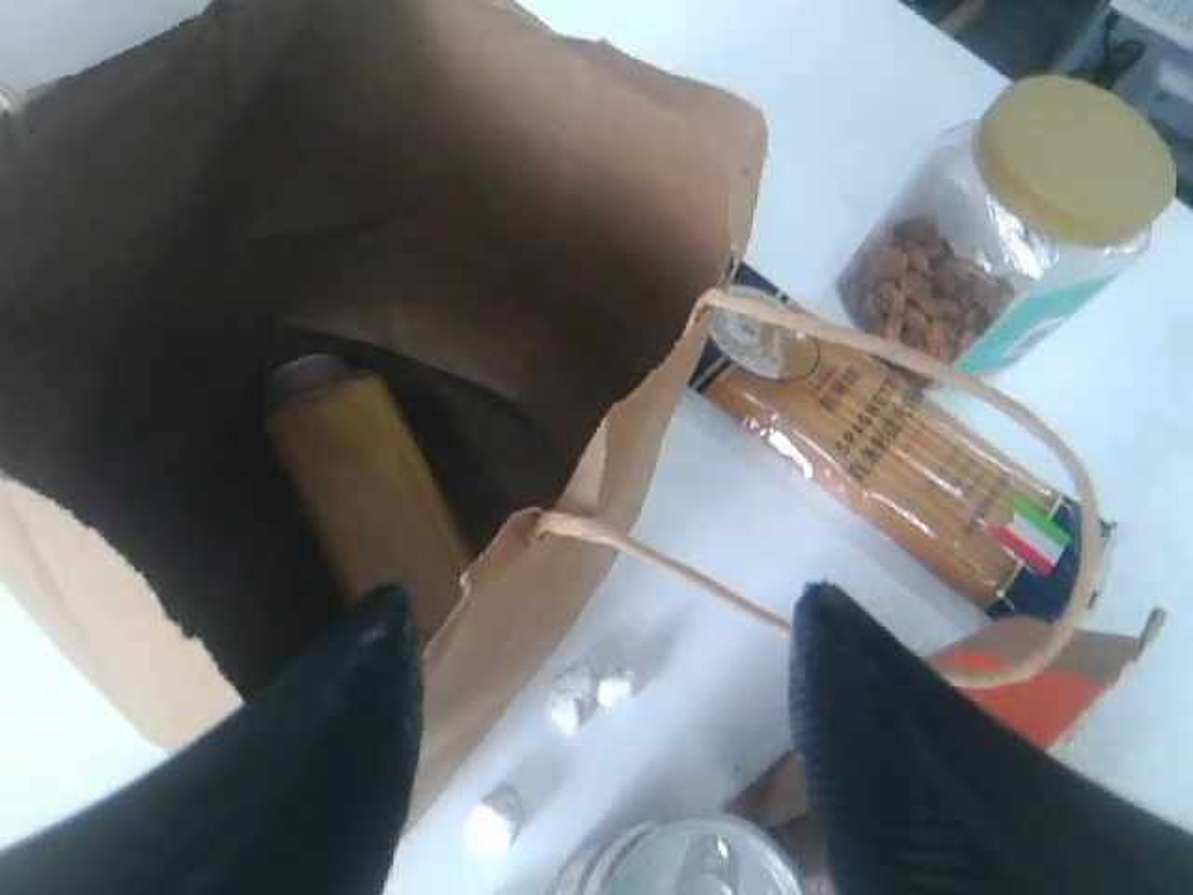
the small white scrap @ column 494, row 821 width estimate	2.0 cm
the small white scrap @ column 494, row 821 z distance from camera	39.0 cm
